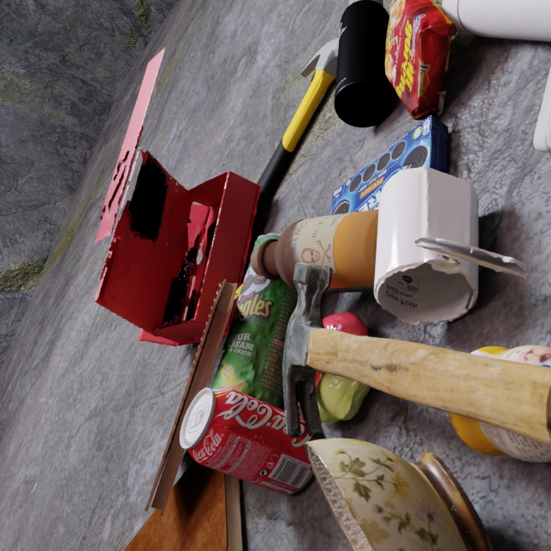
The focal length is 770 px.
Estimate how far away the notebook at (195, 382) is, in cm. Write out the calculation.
Endpoints: (232, 283), (157, 510)
True size ≈ 24.8 cm
Size in the image = √((232 - 157)² + (510 - 283)²) = 239 px
Depth = focal length × true size / size in the image = 770 × 24.8 / 239 = 79.9 cm
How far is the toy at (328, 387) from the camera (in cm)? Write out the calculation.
Endpoints: (339, 312), (342, 421)
True size ≈ 9.2 cm
Size in the image = √((342 - 339)² + (421 - 312)²) = 109 px
Depth = focal length × true size / size in the image = 770 × 9.2 / 109 = 65.0 cm
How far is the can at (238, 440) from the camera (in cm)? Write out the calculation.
Endpoints: (181, 425), (313, 474)
True size ≈ 11.6 cm
Size in the image = √((313 - 181)² + (474 - 425)²) = 141 px
Depth = focal length × true size / size in the image = 770 × 11.6 / 141 = 63.3 cm
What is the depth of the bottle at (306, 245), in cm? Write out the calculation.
Endpoints: (251, 255), (376, 249)
True size ≈ 11.0 cm
Size in the image = √((376 - 251)² + (255 - 249)²) = 125 px
Depth = focal length × true size / size in the image = 770 × 11.0 / 125 = 67.8 cm
